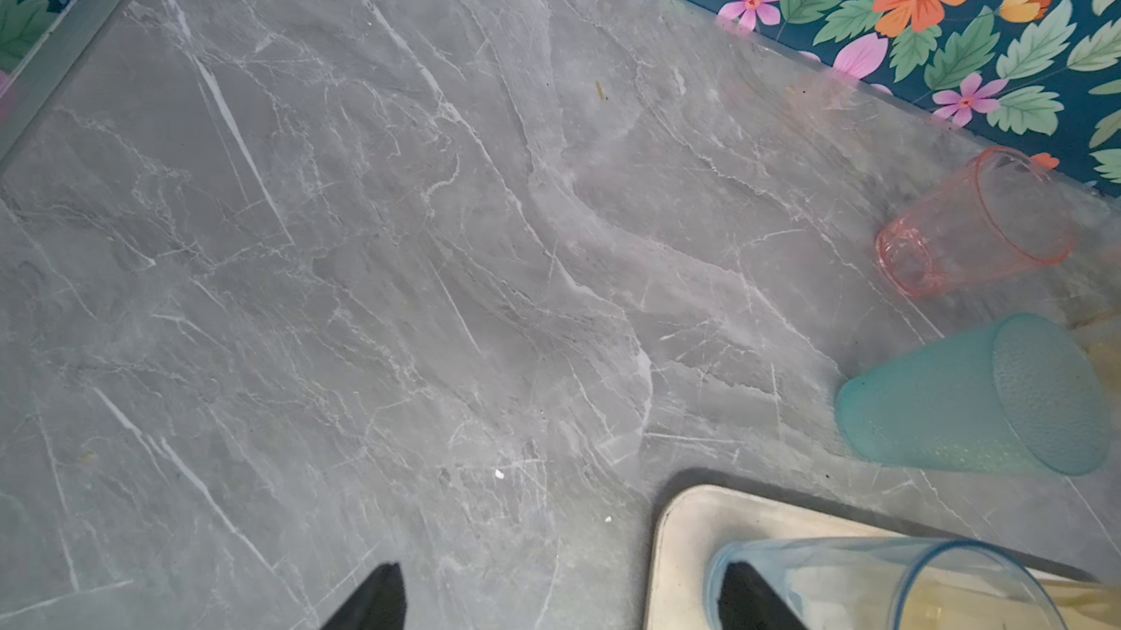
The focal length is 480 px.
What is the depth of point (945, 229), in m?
0.338
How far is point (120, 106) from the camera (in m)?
0.283
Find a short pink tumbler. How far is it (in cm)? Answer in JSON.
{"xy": [988, 229], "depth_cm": 30.9}
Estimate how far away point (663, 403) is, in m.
0.315
